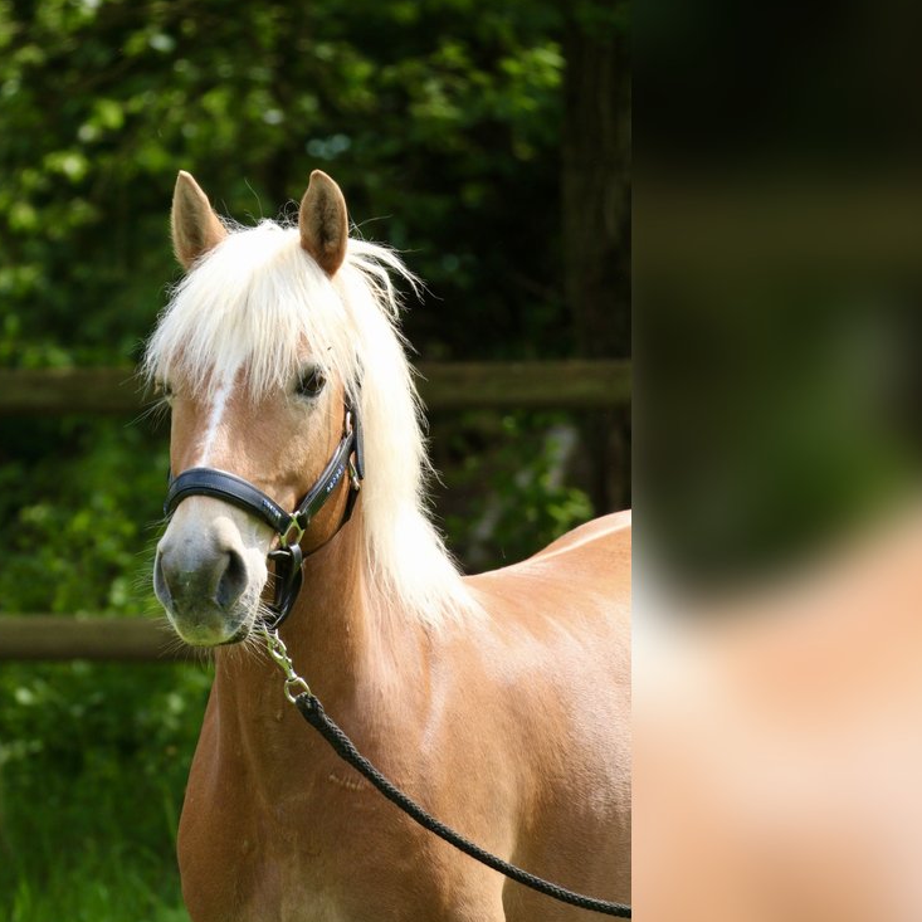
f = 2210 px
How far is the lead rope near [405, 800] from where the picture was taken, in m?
Roughly 3.350 m from the viewpoint.
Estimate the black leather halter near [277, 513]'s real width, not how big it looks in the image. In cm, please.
Approximately 23.1 cm.
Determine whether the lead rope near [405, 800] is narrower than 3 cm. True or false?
true
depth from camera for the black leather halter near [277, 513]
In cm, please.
Its depth is about 336.9 cm.
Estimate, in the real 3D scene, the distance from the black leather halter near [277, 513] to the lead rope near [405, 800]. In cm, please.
47.7 cm
